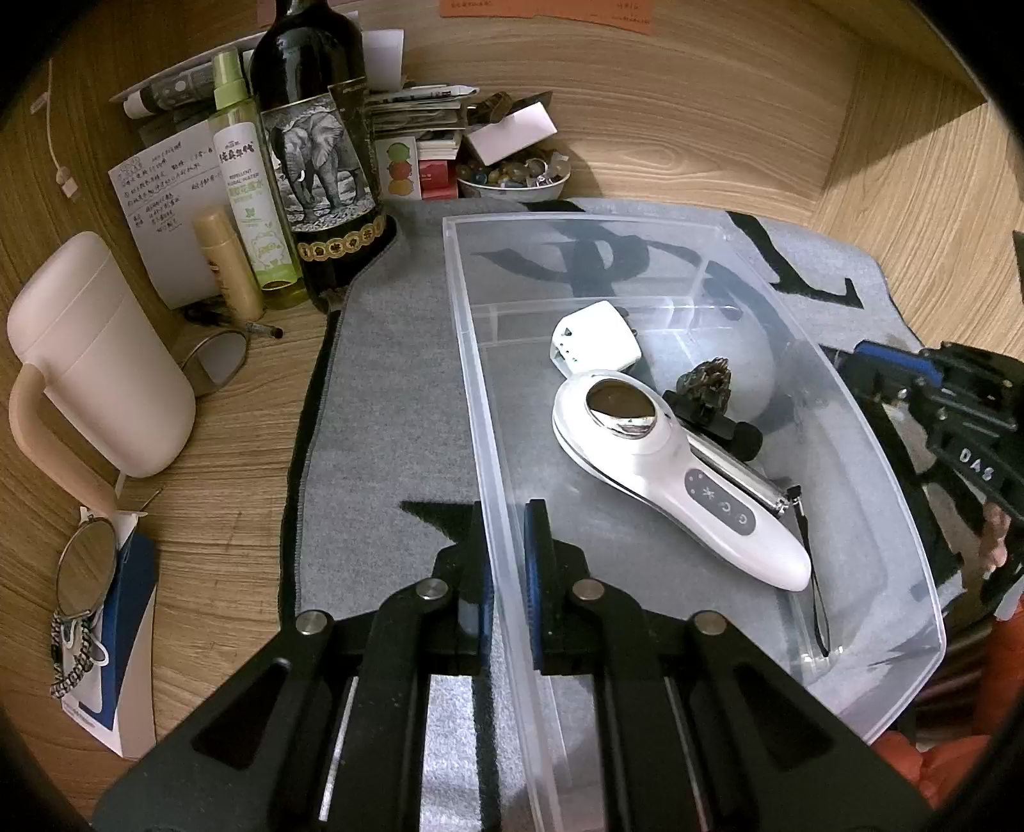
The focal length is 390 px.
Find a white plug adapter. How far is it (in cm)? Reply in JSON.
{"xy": [594, 340], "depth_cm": 18.8}
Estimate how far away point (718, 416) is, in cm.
18.7
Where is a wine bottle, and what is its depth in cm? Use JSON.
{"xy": [320, 147], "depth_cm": 16.1}
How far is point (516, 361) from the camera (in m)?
0.224
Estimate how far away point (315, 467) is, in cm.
18.2
